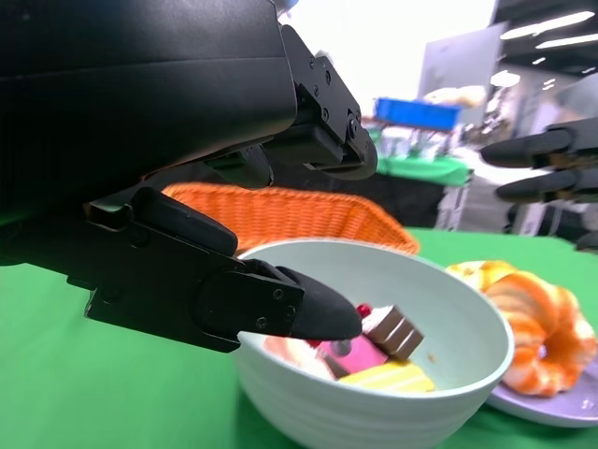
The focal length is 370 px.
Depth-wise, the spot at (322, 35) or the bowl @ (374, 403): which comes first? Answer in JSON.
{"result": "bowl @ (374, 403)"}
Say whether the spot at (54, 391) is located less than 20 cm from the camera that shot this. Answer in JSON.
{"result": false}
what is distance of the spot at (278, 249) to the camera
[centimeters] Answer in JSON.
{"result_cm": 32.6}
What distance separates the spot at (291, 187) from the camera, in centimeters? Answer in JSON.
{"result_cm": 104.6}
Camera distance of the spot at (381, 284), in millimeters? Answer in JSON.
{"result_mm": 350}
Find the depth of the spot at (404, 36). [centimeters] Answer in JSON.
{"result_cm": 207.3}
